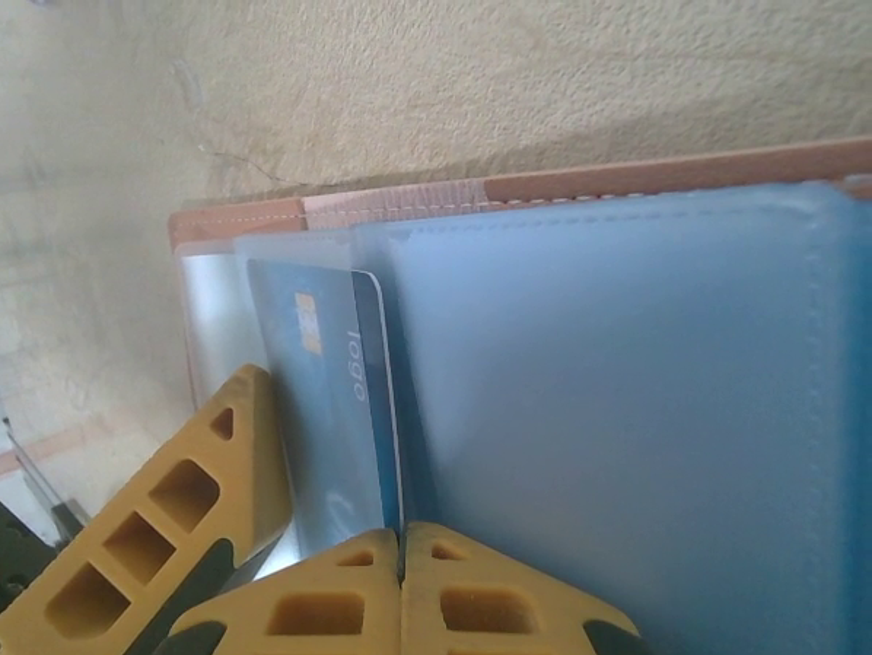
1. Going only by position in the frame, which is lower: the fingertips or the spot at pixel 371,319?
the fingertips
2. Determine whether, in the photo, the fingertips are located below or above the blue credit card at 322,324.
below
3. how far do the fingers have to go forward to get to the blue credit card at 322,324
approx. 2.0 cm
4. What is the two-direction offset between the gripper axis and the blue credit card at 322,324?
left 1.4 cm, then up 3.2 cm
